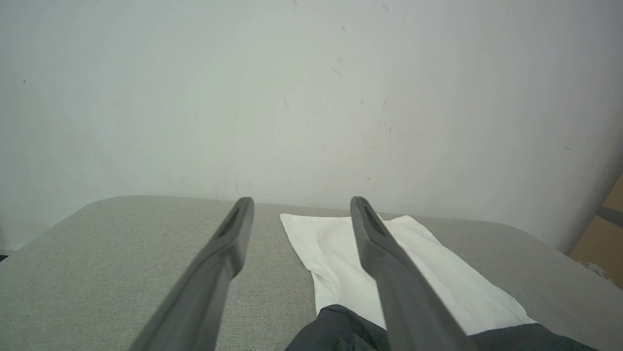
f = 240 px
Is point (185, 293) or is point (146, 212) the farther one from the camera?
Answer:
My answer is point (146, 212).
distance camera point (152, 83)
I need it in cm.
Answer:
57.0 cm, roughly.
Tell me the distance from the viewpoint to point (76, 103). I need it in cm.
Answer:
About 56.5 cm from the camera.
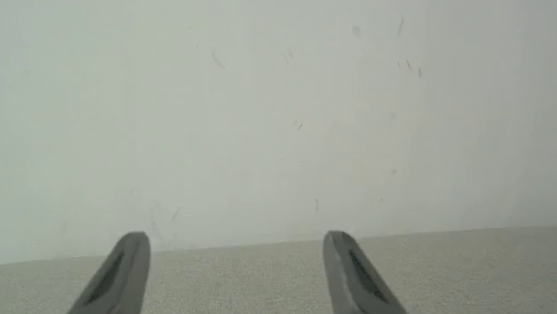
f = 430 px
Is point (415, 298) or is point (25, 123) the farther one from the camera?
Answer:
My answer is point (25, 123).
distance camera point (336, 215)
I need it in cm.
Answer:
70.6 cm, roughly.
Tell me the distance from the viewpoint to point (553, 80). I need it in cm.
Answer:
About 68.8 cm from the camera.
